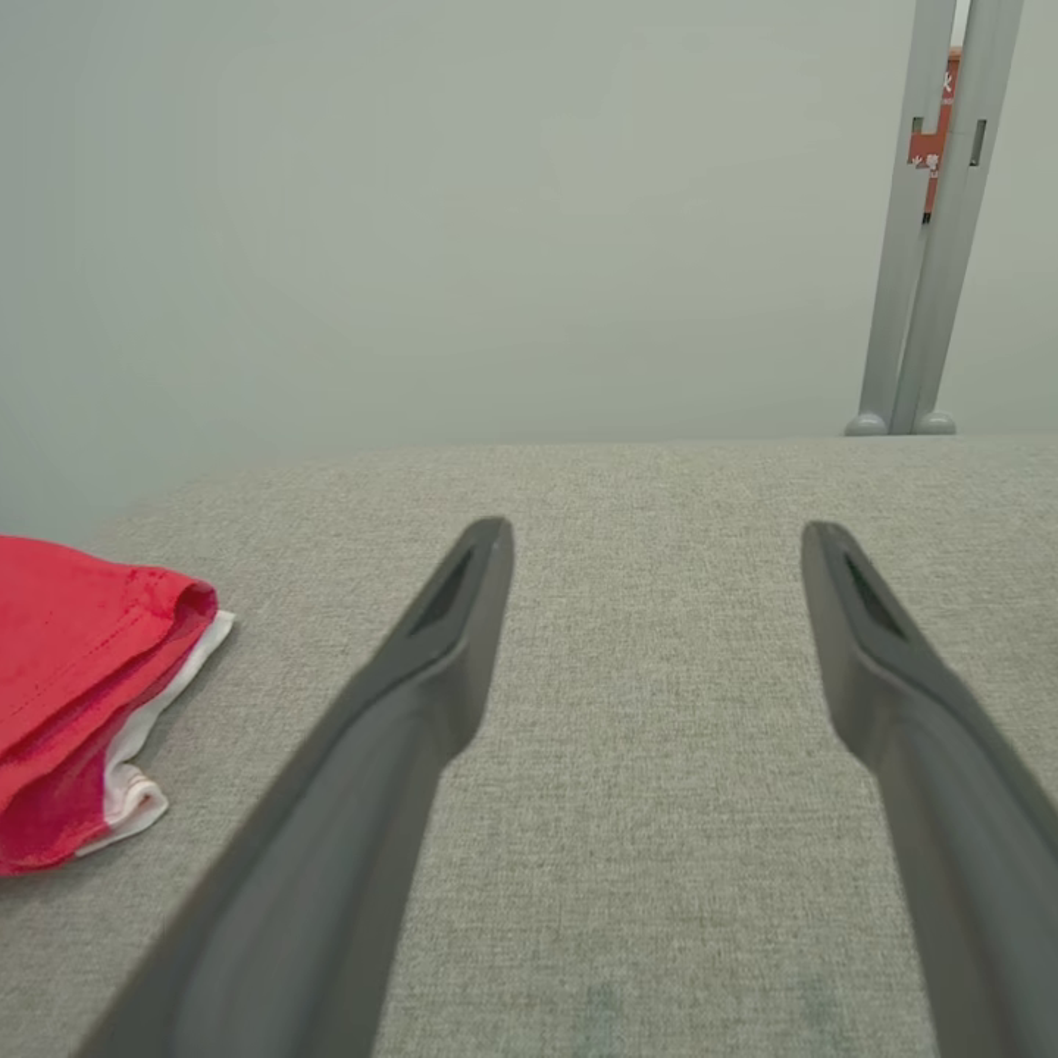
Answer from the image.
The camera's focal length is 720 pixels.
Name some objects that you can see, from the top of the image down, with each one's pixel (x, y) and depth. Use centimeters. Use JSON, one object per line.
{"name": "grey metal post", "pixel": [930, 43], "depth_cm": 53.2}
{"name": "grey metal post", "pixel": [945, 219], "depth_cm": 60.2}

